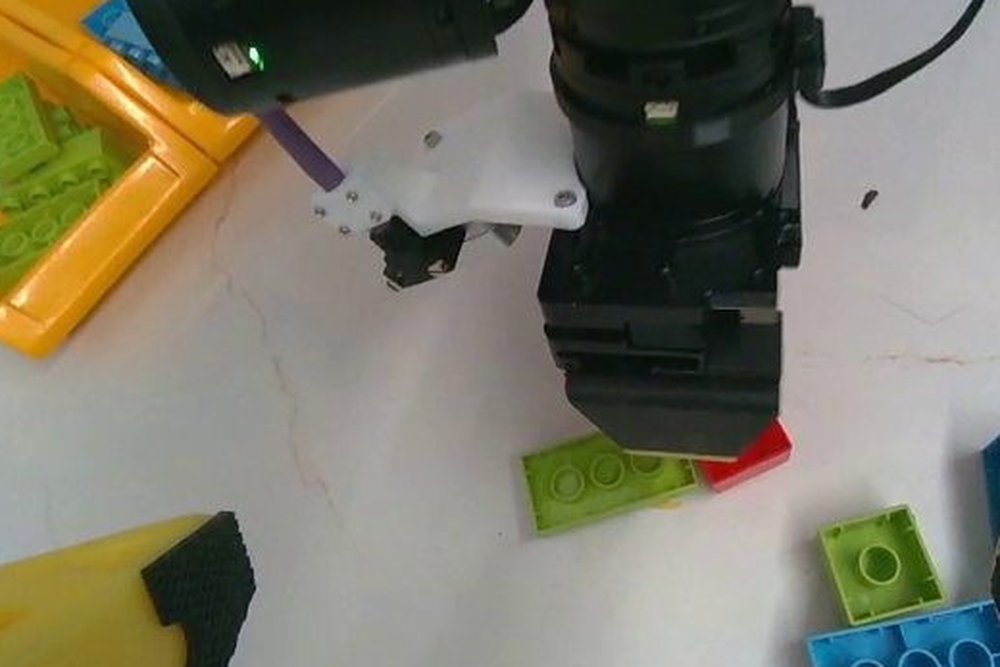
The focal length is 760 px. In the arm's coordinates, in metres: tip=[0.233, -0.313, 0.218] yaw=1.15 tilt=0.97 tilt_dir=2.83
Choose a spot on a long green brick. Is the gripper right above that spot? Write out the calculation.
Long green brick: pixel (604, 477)
Where the gripper would land: (713, 645)
Gap right in the image ≈ -0.036 m
Gap up in the image ≈ 0.058 m
Image right, in the arm's axes = (cos(yaw), sin(yaw)) = (cos(1.15), sin(1.15)) = (0.408, 0.913)
Image up, in the arm's axes = (-sin(yaw), cos(yaw)) = (-0.913, 0.408)
Move = gap right × image right + gap up × image up = -0.036 × (0.408, 0.913) + 0.058 × (-0.913, 0.408) = (-0.068, -0.009) m
New position = tip + move = (0.233, -0.313) + (-0.068, -0.009) = (0.165, -0.322) m
Distance to move = √((-0.068)² + (-0.009)²) = 0.069 m
Lined up (within 0.02 m)? 0.069 ≥ 0.02, so no
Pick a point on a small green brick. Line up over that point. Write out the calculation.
Small green brick: pixel (883, 556)
Where the gripper would land: (713, 645)
Gap right in the image ≈ 0.060 m
Gap up in the image ≈ 0.025 m
Image right, in the arm's axes = (cos(yaw), sin(yaw)) = (cos(1.15), sin(1.15)) = (0.408, 0.913)
Image up, in the arm's axes = (-sin(yaw), cos(yaw)) = (-0.913, 0.408)
Move = gap right × image right + gap up × image up = 0.060 × (0.408, 0.913) + 0.025 × (-0.913, 0.408) = (0.002, 0.065) m
New position = tip + move = (0.233, -0.313) + (0.002, 0.065) = (0.235, -0.248) m
Distance to move = √(0.002² + 0.065²) = 0.065 m
Already lined up (within 0.02 m)? 0.065 ≥ 0.02, so no
